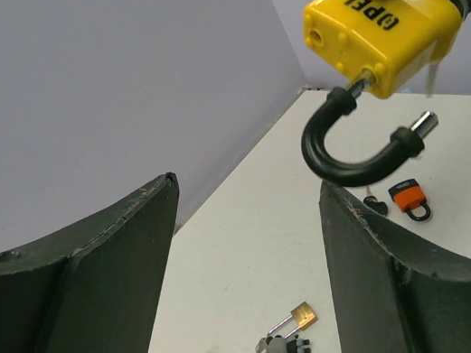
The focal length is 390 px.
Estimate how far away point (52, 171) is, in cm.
65.8
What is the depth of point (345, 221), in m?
0.10
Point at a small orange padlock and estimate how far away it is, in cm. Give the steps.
Location: (407, 194)
Endpoints: (400, 183), (421, 221)
Apparent size = sqrt((421 - 400)^2 + (221 - 183)^2) = 43 px
Actual size: about 6.5 cm
Depth = focal length * actual size / apparent size = 390 * 6.5 / 43 = 59.0 cm
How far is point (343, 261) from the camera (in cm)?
10.7
